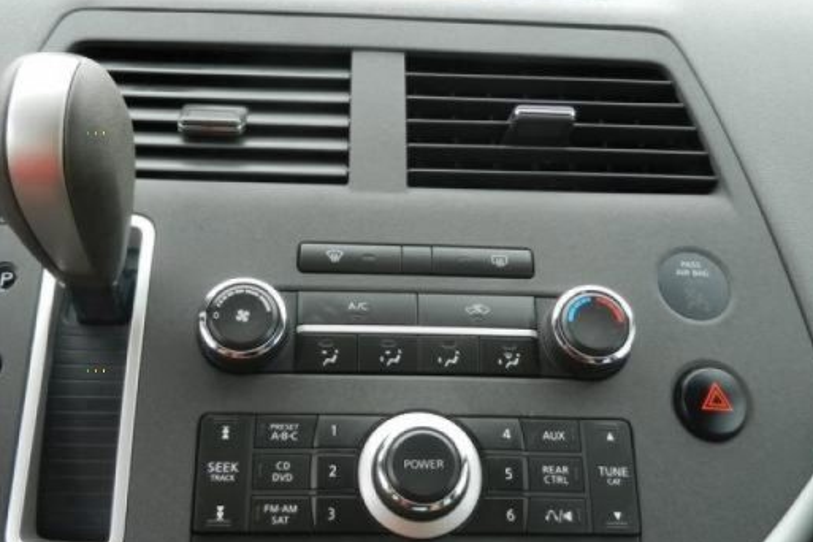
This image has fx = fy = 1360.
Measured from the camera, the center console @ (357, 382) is 0.608 meters away.
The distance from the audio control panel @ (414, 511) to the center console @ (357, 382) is 0.067 meters.
